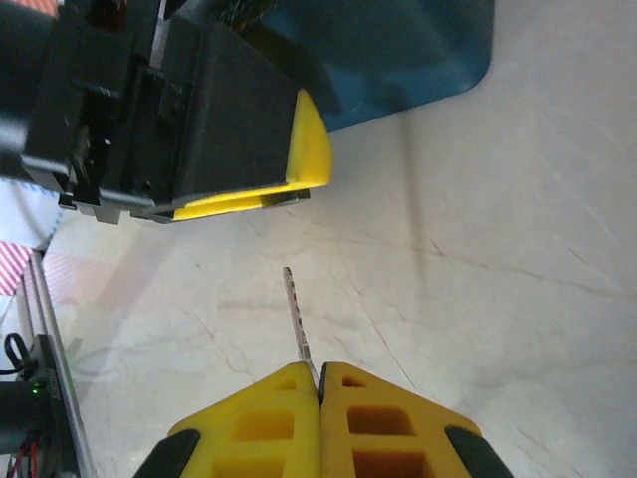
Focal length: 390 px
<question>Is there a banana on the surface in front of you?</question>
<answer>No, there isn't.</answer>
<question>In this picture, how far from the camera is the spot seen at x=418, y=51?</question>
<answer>The spot seen at x=418, y=51 is at a depth of 142 mm.</answer>
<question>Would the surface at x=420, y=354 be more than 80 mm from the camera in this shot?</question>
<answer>yes</answer>
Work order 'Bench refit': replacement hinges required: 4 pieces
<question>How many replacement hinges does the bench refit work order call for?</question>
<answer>It calls for 4 pieces.</answer>
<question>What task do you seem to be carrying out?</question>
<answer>Handling a thin metal piece</answer>
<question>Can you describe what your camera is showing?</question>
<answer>Yellow gripper fingers hold a thin metal strip over a pale marbled surface, with a second black-and-yellow gripper nearby and a dark blue object with a rounded corner at the top.</answer>
